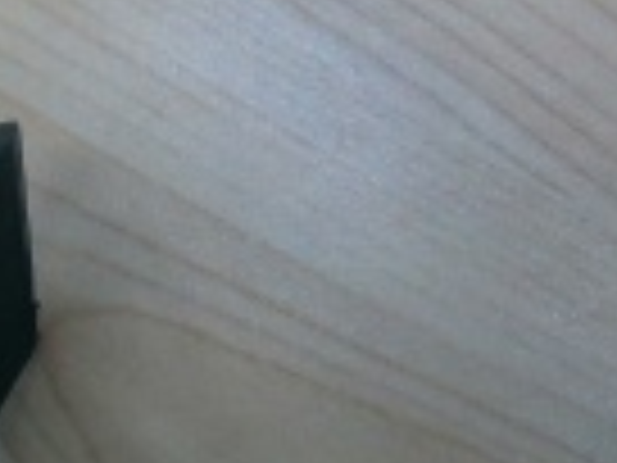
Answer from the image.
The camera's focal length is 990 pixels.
From the viewpoint of this photo, point (x=161, y=288) is 4.1 inches away.
In this image, the depth of point (x=519, y=419) is roughly 3.9 inches.
In this image, the depth of point (x=142, y=433) is roughly 3.9 inches.
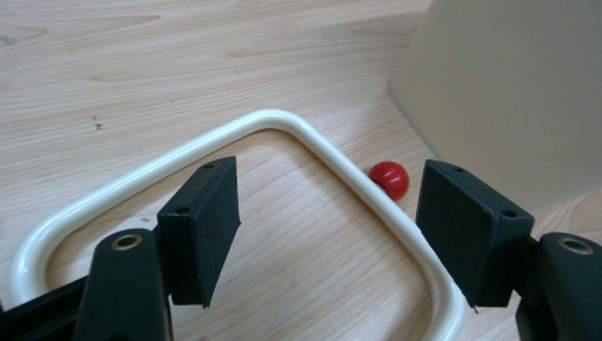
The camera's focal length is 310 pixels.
From the viewpoint of this photo, point (x=101, y=205) is 5.8 inches away.
In this image, the depth of point (x=401, y=311) is roughly 6.3 inches.
In this image, the depth of point (x=398, y=223) is roughly 6.6 inches.
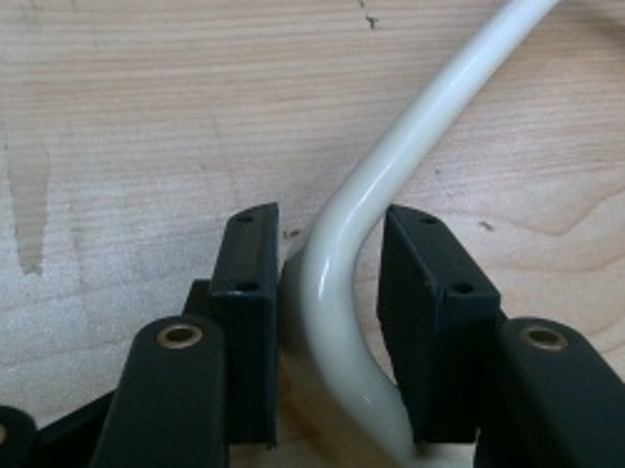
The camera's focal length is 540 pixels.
From the viewpoint of this photo, point (x=295, y=123) is 5.3 inches away.
In this image, the depth of point (x=546, y=60) is roughly 6.3 inches.
In this image, the depth of point (x=392, y=8) is roughly 6.2 inches.
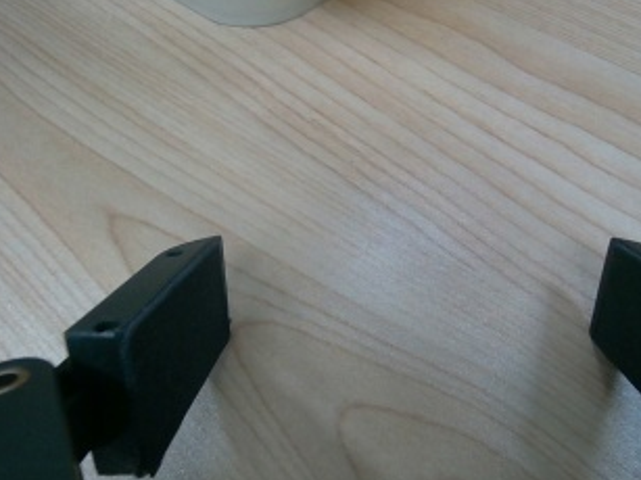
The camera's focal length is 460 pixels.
From the viewpoint of this photo, point (x=247, y=230) is 4.5 inches away.
In this image, the depth of point (x=345, y=155) is roughly 4.9 inches.
In this image, the depth of point (x=627, y=134) is roughly 4.7 inches.
